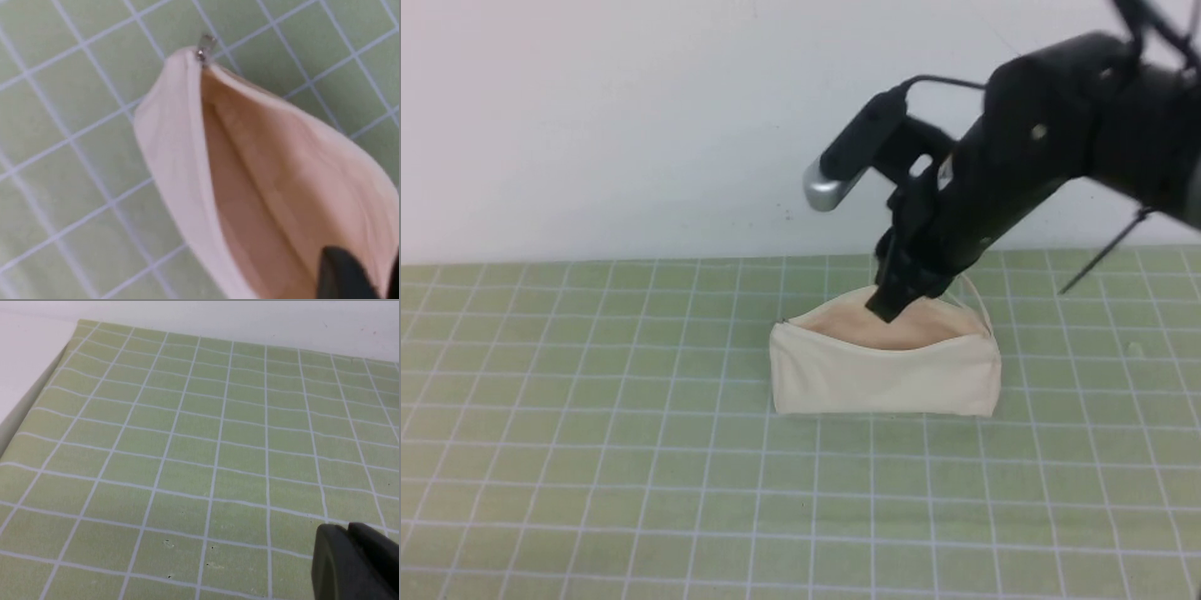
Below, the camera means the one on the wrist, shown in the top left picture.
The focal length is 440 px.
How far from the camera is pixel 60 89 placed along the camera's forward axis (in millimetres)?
281

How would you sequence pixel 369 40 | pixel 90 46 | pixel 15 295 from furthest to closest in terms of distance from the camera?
pixel 369 40, pixel 90 46, pixel 15 295

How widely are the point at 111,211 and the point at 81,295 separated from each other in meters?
0.053

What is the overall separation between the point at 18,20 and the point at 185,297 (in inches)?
8.07

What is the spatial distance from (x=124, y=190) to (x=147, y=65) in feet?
0.274

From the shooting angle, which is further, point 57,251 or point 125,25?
point 125,25

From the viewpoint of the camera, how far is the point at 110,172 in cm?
28.0

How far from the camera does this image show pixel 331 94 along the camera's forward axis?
31.2 cm

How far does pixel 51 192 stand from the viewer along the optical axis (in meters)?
0.273

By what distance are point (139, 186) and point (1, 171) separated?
0.084 m

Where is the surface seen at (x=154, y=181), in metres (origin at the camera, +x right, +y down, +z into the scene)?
(-0.029, 0.020, 0.283)

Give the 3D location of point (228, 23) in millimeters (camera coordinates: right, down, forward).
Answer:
(19, -87, 306)

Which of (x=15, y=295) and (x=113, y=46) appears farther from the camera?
(x=113, y=46)

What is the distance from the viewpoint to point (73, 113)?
0.921 ft

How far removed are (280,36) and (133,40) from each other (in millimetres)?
102

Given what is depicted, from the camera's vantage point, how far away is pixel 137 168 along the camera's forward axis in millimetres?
283

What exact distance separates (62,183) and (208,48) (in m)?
0.129

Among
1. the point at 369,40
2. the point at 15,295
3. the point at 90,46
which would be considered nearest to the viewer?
the point at 15,295

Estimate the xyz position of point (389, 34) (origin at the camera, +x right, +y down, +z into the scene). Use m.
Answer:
(0.138, -0.084, 0.325)

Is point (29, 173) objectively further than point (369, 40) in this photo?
No

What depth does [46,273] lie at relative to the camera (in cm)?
26.7

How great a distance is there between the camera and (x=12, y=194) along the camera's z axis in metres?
0.270

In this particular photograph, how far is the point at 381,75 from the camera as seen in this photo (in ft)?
1.050
